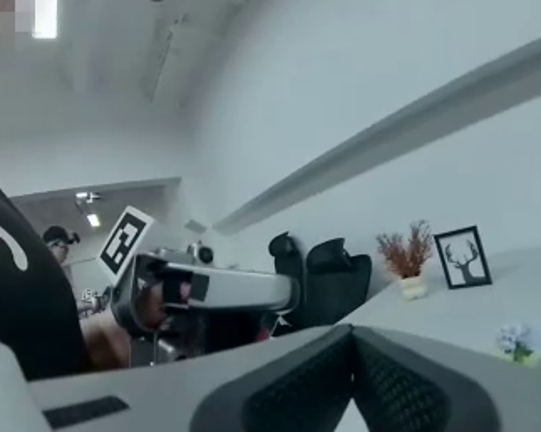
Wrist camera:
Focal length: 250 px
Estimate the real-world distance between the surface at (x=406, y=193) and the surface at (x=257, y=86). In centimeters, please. They're about 127.6 centimeters apart.
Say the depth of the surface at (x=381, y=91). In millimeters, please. The depth is 942 millimeters.
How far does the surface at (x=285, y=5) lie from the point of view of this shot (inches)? The surface at (x=285, y=5) sits about 53.7 inches away.
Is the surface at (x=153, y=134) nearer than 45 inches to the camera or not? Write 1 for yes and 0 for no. 0
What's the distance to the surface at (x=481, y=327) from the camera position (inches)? The camera is 15.9 inches from the surface at (x=481, y=327).
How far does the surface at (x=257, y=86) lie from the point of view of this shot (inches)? Approximately 67.6 inches.
